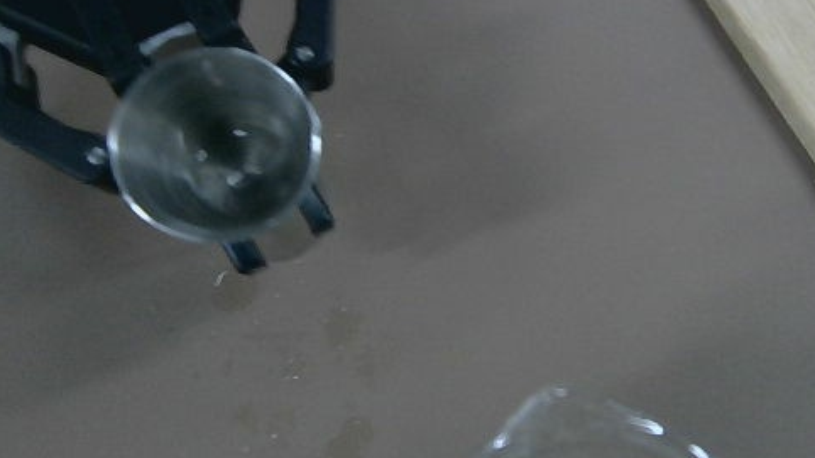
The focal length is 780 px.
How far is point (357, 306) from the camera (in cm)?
36.7
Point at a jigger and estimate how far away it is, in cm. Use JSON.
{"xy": [213, 136], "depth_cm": 21.7}
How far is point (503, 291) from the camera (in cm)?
36.8
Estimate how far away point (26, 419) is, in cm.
34.7
